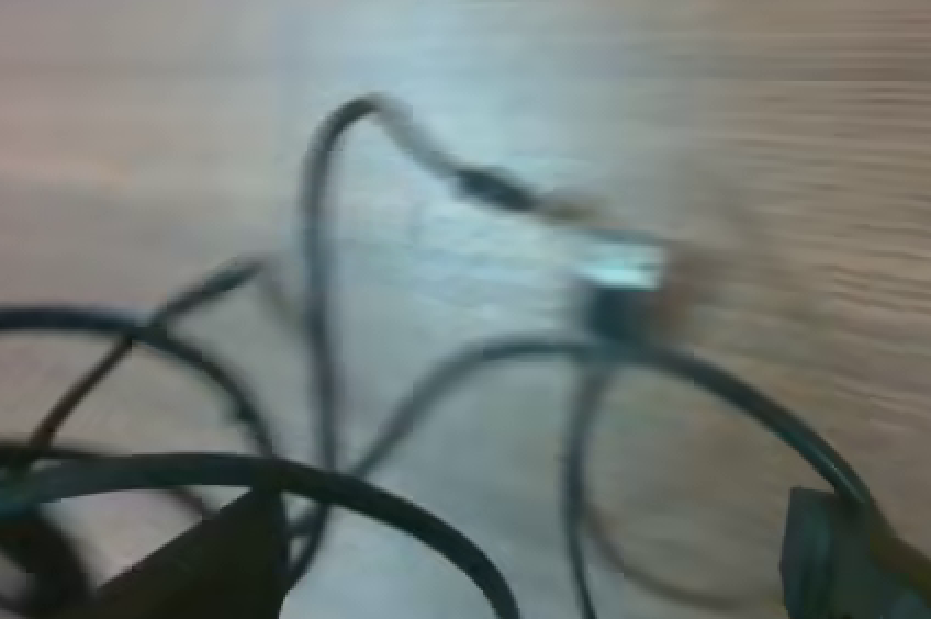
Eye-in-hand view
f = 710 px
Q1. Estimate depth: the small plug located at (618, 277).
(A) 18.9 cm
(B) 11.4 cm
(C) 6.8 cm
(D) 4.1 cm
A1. A

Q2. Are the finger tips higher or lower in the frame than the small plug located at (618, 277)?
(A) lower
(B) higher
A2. A

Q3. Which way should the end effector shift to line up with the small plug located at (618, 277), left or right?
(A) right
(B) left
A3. A

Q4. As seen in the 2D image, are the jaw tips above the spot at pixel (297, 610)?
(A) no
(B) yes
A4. B

